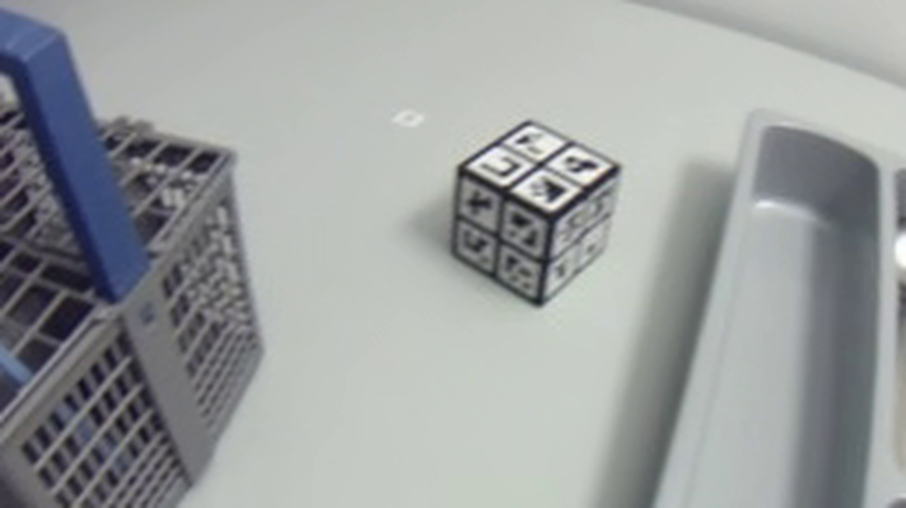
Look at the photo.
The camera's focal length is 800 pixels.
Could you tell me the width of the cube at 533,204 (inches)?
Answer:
3.4 in
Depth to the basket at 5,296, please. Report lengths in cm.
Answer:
24.0 cm
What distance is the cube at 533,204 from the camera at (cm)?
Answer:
37.0 cm
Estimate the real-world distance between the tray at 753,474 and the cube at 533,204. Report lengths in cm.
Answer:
16.2 cm
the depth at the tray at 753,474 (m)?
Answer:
0.354 m
